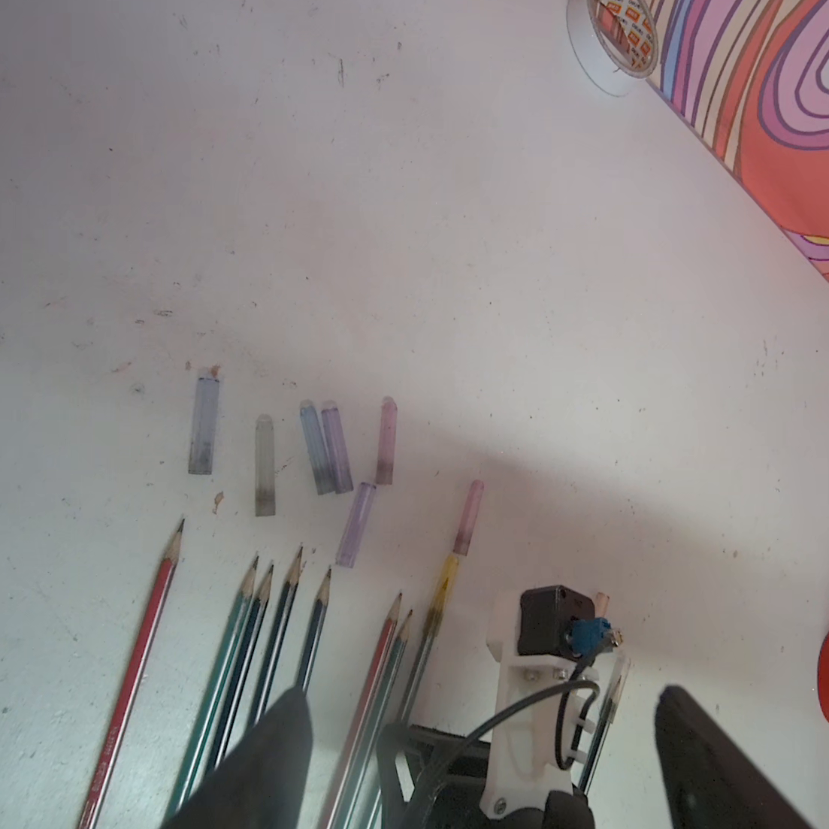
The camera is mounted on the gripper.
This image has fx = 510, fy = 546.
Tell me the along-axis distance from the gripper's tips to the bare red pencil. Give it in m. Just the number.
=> 0.133
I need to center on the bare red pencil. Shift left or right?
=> left
